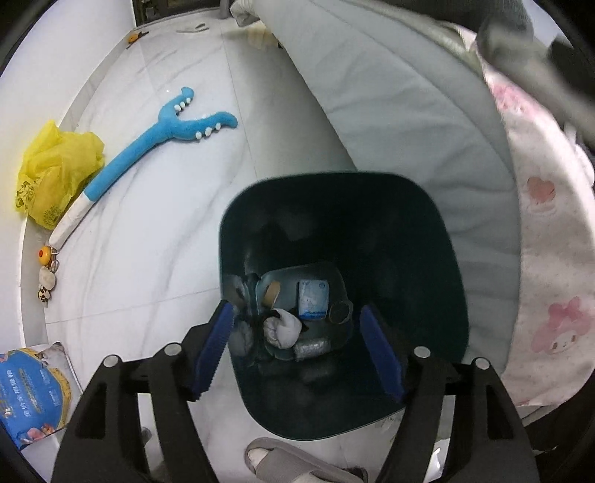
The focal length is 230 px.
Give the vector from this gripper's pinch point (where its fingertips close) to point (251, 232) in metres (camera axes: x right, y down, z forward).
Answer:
(-0.048, -0.050, 0.114)

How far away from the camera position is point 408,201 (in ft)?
0.759

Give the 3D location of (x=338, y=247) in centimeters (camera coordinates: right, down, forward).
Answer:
(7.4, 0.2, 40.0)

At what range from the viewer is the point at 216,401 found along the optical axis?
359 millimetres

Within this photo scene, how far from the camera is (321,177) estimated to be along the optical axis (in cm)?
20.5

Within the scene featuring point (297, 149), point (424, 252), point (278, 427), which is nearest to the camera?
point (278, 427)

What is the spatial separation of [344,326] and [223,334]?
1.201 feet

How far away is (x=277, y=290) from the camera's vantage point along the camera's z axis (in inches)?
16.31

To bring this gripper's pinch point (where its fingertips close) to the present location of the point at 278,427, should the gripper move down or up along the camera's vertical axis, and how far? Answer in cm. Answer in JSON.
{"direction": "down", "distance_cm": 10.3}

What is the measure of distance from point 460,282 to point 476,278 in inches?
0.79

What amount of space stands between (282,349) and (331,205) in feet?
0.903

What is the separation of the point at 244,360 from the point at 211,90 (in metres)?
0.798

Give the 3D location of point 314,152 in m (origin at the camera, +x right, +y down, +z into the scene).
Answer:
(0.046, -0.245, 0.565)

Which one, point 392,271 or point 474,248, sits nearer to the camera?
point 474,248

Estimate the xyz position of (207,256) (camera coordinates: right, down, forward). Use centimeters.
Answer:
(-18.1, 2.1, 44.3)

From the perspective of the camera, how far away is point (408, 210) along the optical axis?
0.239 m

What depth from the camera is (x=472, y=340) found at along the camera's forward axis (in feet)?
0.539

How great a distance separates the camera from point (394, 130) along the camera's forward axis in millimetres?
233

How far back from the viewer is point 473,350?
0.518ft

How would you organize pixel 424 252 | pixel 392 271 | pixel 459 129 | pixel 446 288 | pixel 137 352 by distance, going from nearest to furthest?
pixel 459 129 < pixel 446 288 < pixel 424 252 < pixel 392 271 < pixel 137 352

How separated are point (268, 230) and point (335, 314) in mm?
237

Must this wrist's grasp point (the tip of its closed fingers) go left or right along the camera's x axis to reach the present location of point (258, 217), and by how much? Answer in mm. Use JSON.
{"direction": "left", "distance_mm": 38}

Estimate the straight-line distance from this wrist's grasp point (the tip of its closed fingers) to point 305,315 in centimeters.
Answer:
29.5

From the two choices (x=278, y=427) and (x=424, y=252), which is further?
(x=424, y=252)

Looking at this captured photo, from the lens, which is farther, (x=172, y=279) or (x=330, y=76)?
(x=172, y=279)

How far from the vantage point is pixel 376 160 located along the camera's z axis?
28.3cm

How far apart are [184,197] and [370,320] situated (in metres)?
0.498
